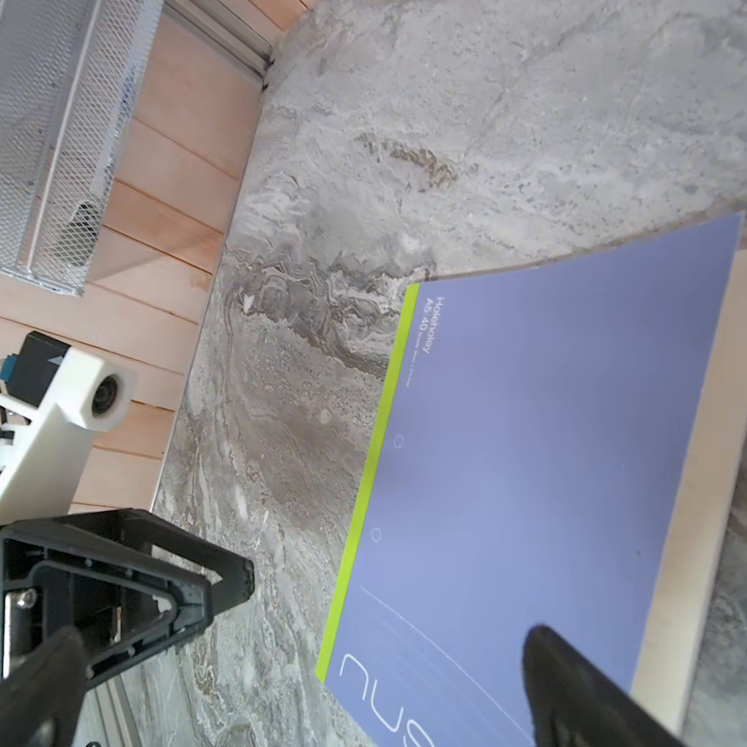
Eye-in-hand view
> How much must you move, and which ways, to put your fingers on the notebook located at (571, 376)? A rough figure will do. Reply in plain English.
Roughly 11 cm right, 1 cm up and 10 cm forward.
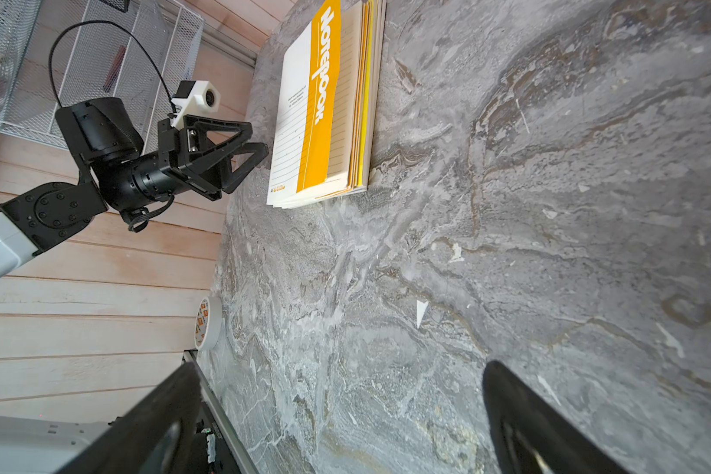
> How much must you move, and which ways, to put your fingers on the notebook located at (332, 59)? A rough figure will do. Reply in plain English.
Roughly 2 cm left, 9 cm up and 30 cm forward.
